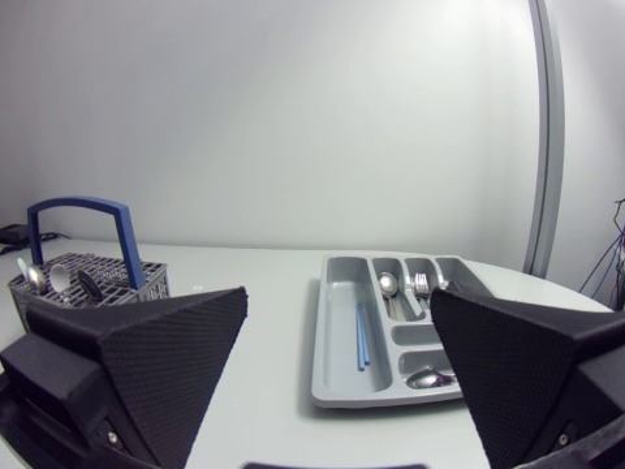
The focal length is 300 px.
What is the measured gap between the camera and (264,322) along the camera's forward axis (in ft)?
1.48

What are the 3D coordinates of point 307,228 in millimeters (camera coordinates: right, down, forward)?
(-13, -16, 815)

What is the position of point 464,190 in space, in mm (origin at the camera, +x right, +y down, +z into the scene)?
(439, -125, 775)

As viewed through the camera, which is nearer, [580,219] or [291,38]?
[291,38]

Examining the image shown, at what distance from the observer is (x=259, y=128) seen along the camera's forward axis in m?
0.75

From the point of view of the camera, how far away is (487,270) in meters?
0.63

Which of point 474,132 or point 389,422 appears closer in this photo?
point 389,422

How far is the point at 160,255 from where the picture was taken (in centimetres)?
72.9

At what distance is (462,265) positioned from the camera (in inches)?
20.85

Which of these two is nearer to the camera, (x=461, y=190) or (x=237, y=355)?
(x=237, y=355)

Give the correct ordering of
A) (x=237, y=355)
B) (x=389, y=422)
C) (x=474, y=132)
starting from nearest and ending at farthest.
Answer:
(x=389, y=422), (x=237, y=355), (x=474, y=132)

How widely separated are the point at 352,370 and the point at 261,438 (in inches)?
5.74

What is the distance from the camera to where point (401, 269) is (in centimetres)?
53.2

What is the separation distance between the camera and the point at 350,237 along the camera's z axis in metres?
0.82

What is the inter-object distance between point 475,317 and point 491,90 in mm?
897

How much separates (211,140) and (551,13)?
977mm

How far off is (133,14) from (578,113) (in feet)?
5.18

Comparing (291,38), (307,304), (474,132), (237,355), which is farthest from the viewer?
(474,132)

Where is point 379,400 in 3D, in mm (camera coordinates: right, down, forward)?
(61, 163, 251)

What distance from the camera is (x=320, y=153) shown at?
29.94 inches

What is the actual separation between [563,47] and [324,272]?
1.12 meters

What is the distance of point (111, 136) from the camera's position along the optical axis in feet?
2.46

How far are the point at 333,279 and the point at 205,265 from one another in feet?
1.04
